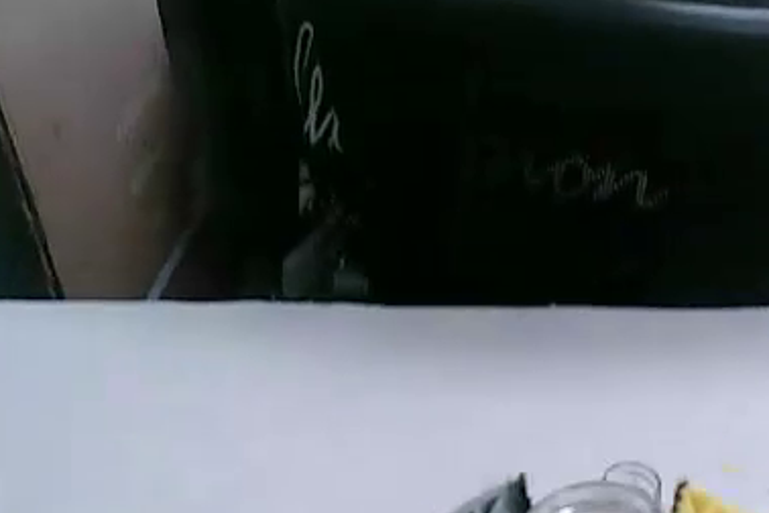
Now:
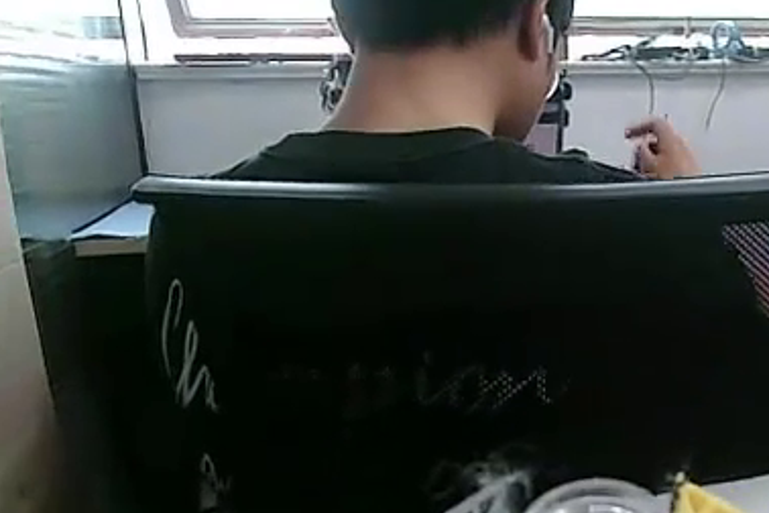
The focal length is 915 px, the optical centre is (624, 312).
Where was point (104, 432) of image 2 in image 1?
[213, 92]
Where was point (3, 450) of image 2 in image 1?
[124, 106]
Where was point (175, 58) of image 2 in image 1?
out of view
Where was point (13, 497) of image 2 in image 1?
[134, 151]
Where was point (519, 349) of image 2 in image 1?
[630, 147]
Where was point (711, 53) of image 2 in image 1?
out of view
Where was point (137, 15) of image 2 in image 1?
out of view
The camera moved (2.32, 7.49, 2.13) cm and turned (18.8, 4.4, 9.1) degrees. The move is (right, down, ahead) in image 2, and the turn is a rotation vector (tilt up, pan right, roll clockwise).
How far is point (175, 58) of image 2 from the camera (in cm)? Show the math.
Match in image 1: out of view, so can't triangulate
Depth by eye ≈ 236.5 cm
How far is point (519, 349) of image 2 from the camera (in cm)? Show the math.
Match in image 1: (630, 147)
Lens distortion: small
With the camera's turn undone = (630, 147) rotated by (-18.8, -4.4, -9.1) degrees = (557, 456)
Parallax in y = 456 - 349 = 107 px
Pixels from centre = 456 - 312 = 144 px
Depth = (focal length · move down - pixels from centre · move ahead) / parallax = (915 · 7.49 - 144 · 2.13) / 107 = (6853.35 - 306.72) / 107 = 6546.63 / 107 = 61.2 cm
